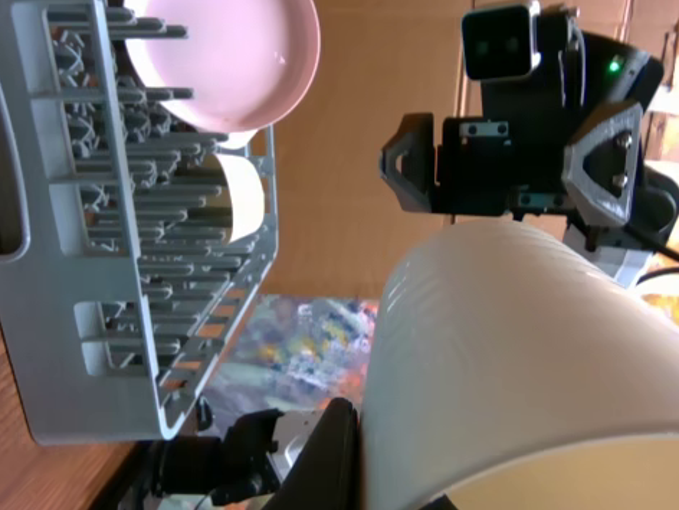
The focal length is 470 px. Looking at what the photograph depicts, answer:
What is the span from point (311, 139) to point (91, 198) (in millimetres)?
687

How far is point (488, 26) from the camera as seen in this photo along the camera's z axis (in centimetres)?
27.7

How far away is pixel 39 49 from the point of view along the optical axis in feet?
0.935

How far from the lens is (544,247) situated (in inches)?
3.90

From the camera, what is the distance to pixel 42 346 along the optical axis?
1.130 ft

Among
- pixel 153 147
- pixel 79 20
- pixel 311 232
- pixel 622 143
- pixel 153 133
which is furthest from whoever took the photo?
pixel 311 232

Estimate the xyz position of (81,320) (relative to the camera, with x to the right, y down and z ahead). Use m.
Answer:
(-0.184, 0.047, 0.340)

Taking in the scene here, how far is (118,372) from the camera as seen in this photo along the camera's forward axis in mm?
356

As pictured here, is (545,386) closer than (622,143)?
Yes

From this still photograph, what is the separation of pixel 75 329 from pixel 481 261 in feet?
1.087

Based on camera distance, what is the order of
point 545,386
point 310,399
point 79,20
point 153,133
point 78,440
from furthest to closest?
point 310,399 → point 153,133 → point 78,440 → point 79,20 → point 545,386

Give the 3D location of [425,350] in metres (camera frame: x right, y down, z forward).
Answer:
(0.014, 0.016, 0.076)

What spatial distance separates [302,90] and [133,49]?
0.162 meters

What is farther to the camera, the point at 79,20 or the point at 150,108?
the point at 150,108

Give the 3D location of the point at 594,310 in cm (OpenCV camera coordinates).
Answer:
(3.9, 0.8, 6.9)

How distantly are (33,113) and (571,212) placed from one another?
340mm

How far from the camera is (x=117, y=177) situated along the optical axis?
1.000 feet

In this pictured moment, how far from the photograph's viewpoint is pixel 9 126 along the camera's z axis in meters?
0.294

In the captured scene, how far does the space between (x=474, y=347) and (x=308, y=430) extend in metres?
0.464

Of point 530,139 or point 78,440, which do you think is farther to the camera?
point 78,440

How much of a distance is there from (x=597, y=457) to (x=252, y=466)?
441mm

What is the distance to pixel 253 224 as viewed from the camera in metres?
0.596

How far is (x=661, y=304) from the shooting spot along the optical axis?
3.352 ft
